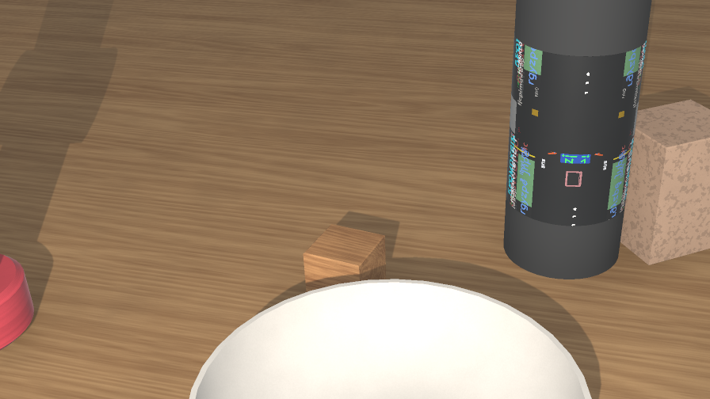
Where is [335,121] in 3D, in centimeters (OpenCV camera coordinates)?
(-1.7, -7.0, 78.1)

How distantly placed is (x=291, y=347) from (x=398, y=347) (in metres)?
0.059

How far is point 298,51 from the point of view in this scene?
0.943m

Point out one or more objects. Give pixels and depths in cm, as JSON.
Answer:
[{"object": "box", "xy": [669, 183], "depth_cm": 53.8}, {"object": "block", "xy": [344, 257], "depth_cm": 52.1}]

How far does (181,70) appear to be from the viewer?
90.7 centimetres

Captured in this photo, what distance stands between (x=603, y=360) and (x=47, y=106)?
58.7cm

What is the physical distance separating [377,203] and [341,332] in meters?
0.185

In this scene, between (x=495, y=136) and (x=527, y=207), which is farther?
(x=495, y=136)

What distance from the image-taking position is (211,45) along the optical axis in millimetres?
972

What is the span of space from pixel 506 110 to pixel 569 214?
270 mm

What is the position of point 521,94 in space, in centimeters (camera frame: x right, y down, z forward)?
(9.9, -6.2, 51.9)

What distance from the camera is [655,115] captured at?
56.3cm

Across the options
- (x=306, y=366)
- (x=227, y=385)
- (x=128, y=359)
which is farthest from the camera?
(x=128, y=359)

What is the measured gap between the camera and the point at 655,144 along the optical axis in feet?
1.746

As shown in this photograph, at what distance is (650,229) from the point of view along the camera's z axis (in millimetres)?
555

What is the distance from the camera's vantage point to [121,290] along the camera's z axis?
22.28 inches

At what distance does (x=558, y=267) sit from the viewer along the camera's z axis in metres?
0.553

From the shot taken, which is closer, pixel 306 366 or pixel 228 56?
pixel 306 366
